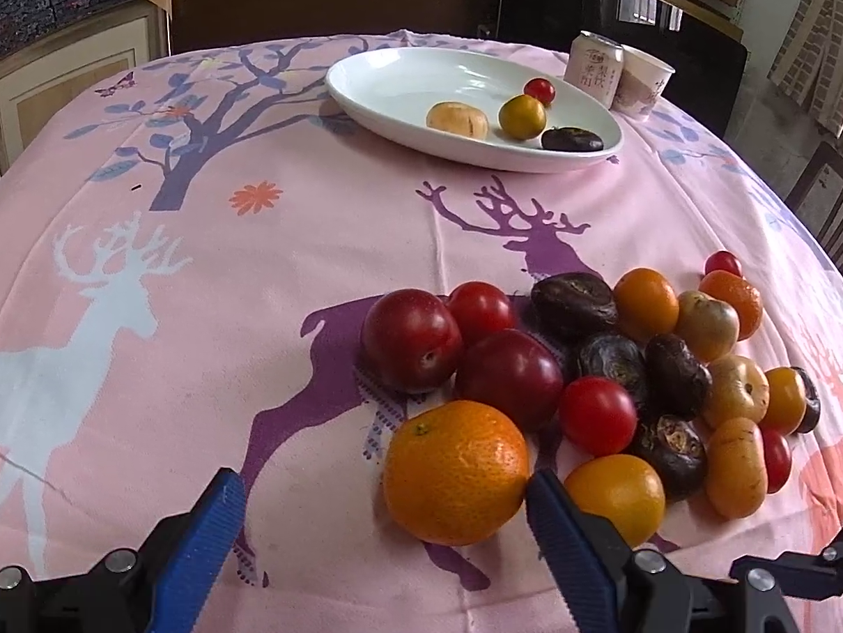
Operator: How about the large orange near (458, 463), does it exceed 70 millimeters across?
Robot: no
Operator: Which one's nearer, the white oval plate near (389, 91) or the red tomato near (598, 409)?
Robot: red tomato
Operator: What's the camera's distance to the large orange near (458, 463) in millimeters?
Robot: 112
